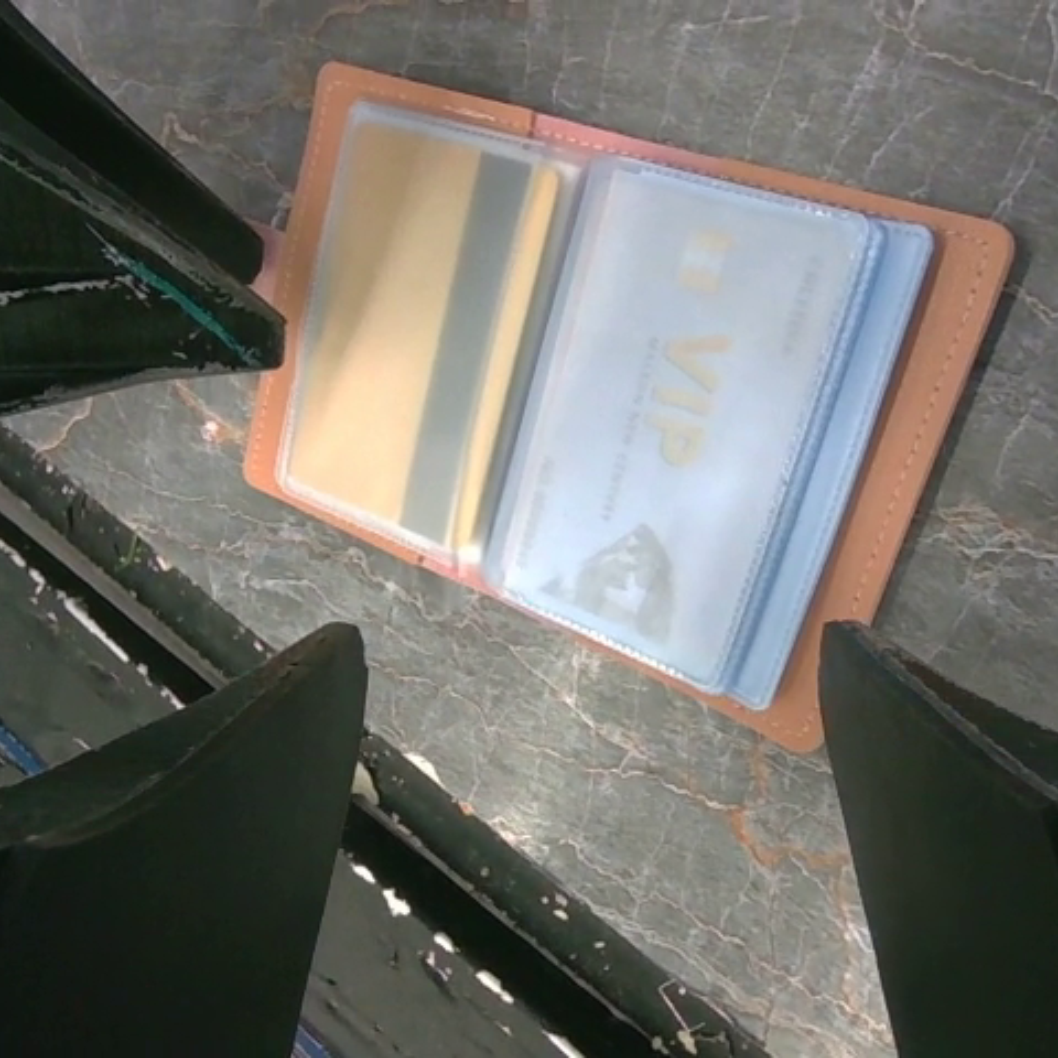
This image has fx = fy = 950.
Prompt: What distance is the pale VIP card located at (691,351) from the camera at?
Response: 184 millimetres, roughly.

Prompt: how far is it the gold credit card located at (444,192) to the pale VIP card located at (691,351)
Response: Somewhere around 69 millimetres.

Prompt: Figure out the length of the pale VIP card located at (691,351).
Response: That's around 93 millimetres.

